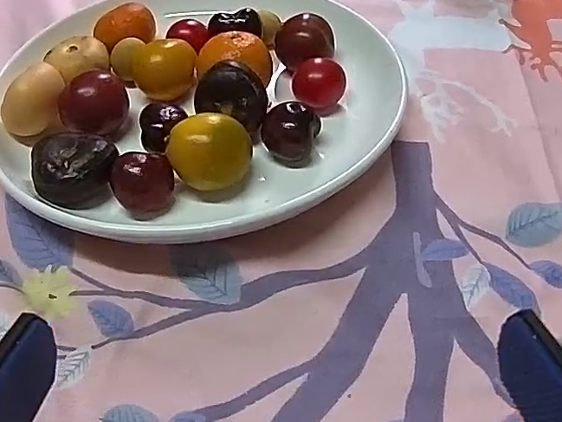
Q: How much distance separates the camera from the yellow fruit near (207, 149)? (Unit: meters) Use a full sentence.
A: The yellow fruit near (207, 149) is at a depth of 0.250 meters.
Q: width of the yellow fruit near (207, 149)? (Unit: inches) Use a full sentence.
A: The real width of the yellow fruit near (207, 149) is roughly 1.6 inches.
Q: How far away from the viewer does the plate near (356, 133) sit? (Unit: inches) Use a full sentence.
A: In this image, the depth of the plate near (356, 133) is roughly 11.8 inches.
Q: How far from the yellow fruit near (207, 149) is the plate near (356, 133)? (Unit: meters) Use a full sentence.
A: In the real scene, the plate near (356, 133) and the yellow fruit near (207, 149) are separated by 0.093 meters, point to point.
